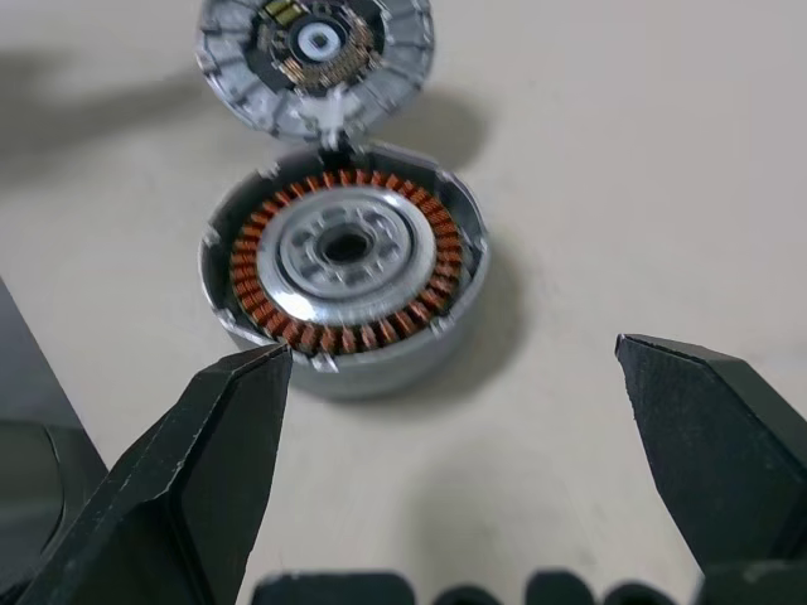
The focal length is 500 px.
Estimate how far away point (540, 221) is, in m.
0.188
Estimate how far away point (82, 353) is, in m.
0.169
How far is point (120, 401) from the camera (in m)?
0.159
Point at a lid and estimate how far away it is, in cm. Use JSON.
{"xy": [309, 69], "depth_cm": 19.1}
